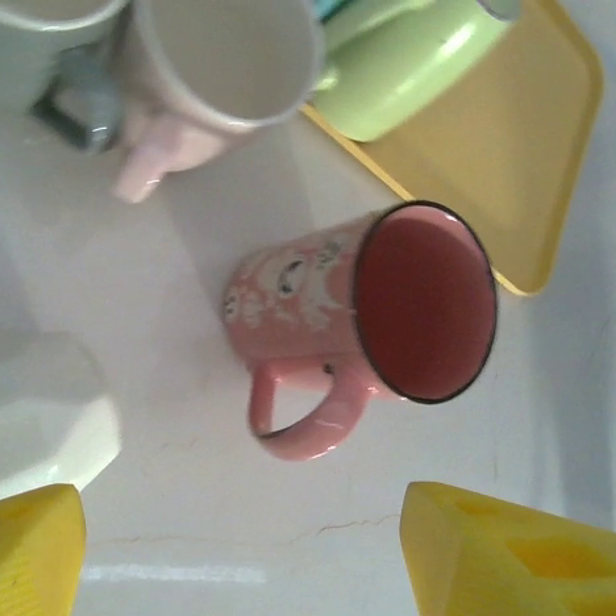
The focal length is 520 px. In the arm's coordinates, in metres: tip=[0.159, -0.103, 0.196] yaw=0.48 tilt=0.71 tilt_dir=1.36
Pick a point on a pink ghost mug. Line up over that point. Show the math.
Pink ghost mug: pixel (374, 306)
Spot straight below the gripper: (94, 430)
Gap right in the image: about 0.142 m
Gap up in the image: about 0.051 m
Image right, in the arm's axes = (cos(yaw), sin(yaw)) = (cos(0.48), sin(0.48)) = (0.887, 0.462)
Image up, in the arm's axes = (-sin(yaw), cos(yaw)) = (-0.462, 0.887)
Move = gap right * image right + gap up * image up = 0.142 * (0.887, 0.462) + 0.051 * (-0.462, 0.887) = (0.102, 0.111) m
New position = tip + move = (0.159, -0.103) + (0.102, 0.111) = (0.261, 0.008) m
Length of the move = sqrt(0.102^2 + 0.111^2) = 0.151 m
Lined up before the move (within 0.02 m)? 0.151 >= 0.02, so no
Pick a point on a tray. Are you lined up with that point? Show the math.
Tray: pixel (494, 150)
Spot straight below the gripper: (94, 430)
Gap right in the image: about 0.336 m
Gap up in the image: about 0.190 m
Image right, in the arm's axes = (cos(yaw), sin(yaw)) = (cos(0.48), sin(0.48)) = (0.887, 0.462)
Image up, in the arm's axes = (-sin(yaw), cos(yaw)) = (-0.462, 0.887)
Move = gap right * image right + gap up * image up = 0.336 * (0.887, 0.462) + 0.190 * (-0.462, 0.887) = (0.210, 0.324) m
New position = tip + move = (0.159, -0.103) + (0.210, 0.324) = (0.369, 0.221) m
Length of the move = sqrt(0.210^2 + 0.324^2) = 0.386 m
Lined up (within 0.02 m)? 0.386 >= 0.02, so no
